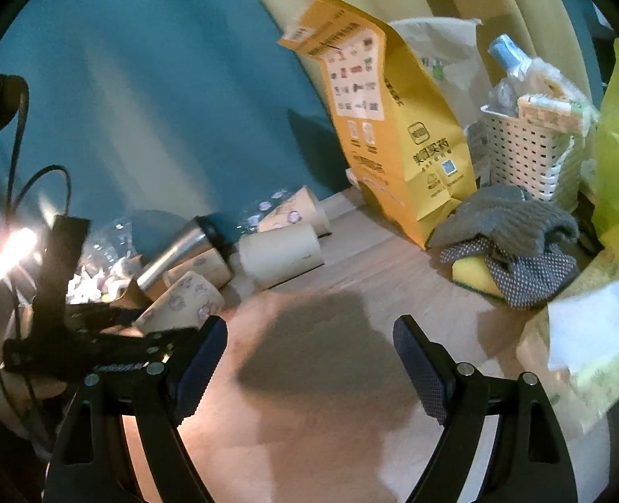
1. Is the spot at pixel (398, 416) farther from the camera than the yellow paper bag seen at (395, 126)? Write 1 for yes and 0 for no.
0
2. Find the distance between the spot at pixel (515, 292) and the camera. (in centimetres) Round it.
14 cm
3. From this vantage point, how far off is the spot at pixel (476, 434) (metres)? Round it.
0.04 m
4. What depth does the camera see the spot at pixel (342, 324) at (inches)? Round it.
9 in
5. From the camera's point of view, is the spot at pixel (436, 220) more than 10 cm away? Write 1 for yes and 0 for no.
1
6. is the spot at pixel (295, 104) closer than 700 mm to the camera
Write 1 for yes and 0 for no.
1
